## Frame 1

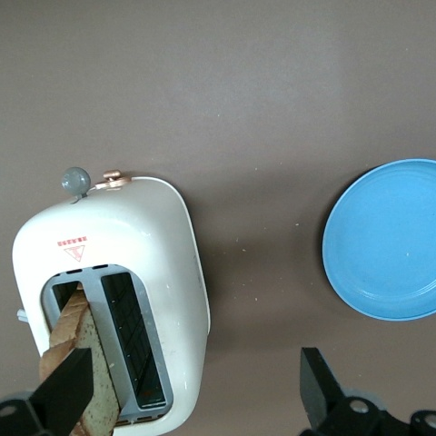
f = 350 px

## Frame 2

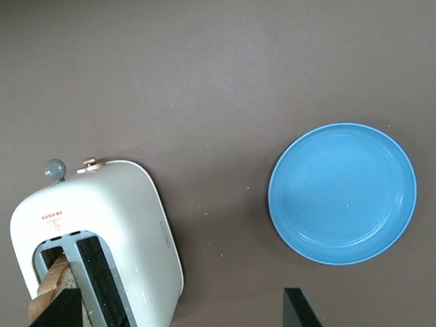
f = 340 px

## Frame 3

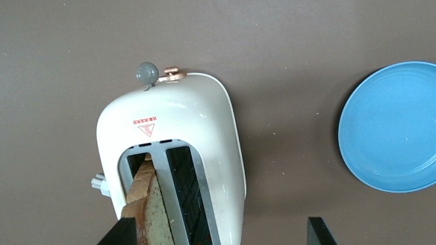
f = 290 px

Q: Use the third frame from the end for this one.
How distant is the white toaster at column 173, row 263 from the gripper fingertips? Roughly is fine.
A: 13 centimeters
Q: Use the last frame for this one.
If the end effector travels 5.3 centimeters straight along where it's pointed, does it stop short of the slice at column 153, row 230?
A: Yes
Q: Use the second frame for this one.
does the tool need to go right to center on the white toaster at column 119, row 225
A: No
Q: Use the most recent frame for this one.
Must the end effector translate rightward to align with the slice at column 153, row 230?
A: No
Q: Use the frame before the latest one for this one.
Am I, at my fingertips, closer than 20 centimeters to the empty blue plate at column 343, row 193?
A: No
